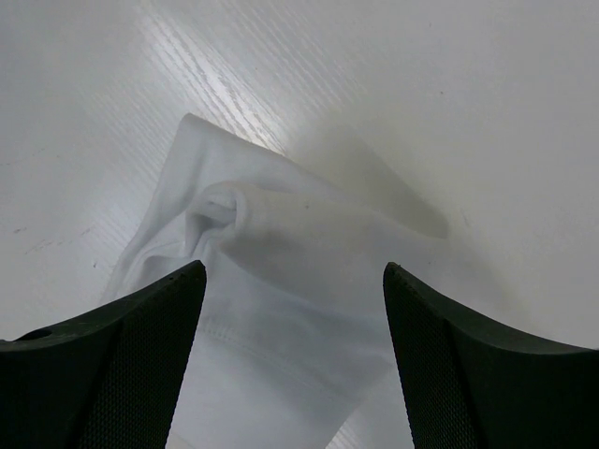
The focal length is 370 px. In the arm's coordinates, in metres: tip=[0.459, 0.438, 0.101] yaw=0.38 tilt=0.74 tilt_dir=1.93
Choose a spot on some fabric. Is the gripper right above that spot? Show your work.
Fabric: pixel (292, 360)
Going straight down, the gripper lands at: (297, 236)
Offset right in the image: about -0.002 m
Offset up in the image: about -0.067 m
Image right, in the arm's axes = (cos(yaw), sin(yaw)) = (cos(0.38), sin(0.38)) = (0.929, 0.371)
Image up, in the arm's axes = (-sin(yaw), cos(yaw)) = (-0.371, 0.929)
Move = offset right * image right + offset up * image up = -0.002 * (0.929, 0.371) + (-0.067) * (-0.371, 0.929) = (0.023, -0.063) m
Target = tip + move = (0.459, 0.438) + (0.023, -0.063) = (0.482, 0.375) m
Length of the move = sqrt(0.023^2 + (-0.063)^2) = 0.067 m
Lined up (within 0.02 m)? 0.067 >= 0.02, so no
